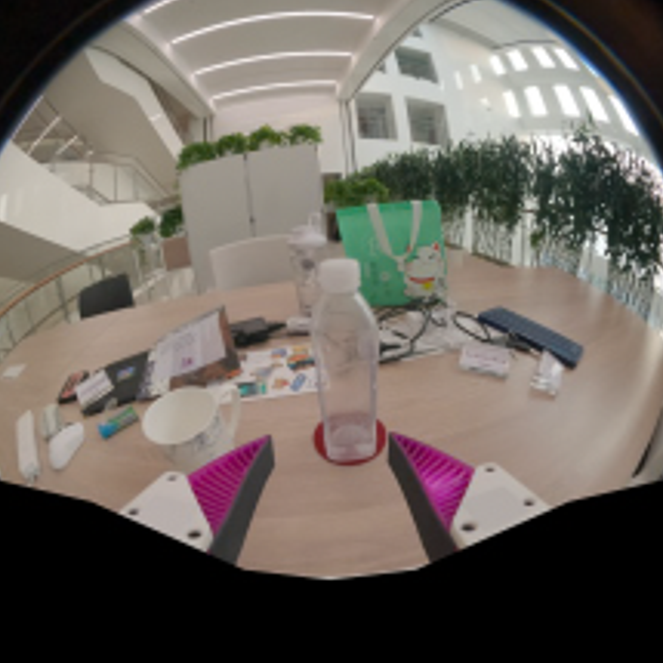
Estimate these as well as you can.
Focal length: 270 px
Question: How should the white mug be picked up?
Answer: Grip it gently by the handle or rim and keep it upright in case it holds liquid.

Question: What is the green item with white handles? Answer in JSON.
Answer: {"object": "bag"}

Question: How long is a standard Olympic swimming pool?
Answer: 50 metres

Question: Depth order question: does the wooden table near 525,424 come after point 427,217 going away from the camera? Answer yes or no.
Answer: No

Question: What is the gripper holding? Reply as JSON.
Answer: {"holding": null}

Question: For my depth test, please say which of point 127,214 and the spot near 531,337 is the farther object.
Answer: Point 127,214

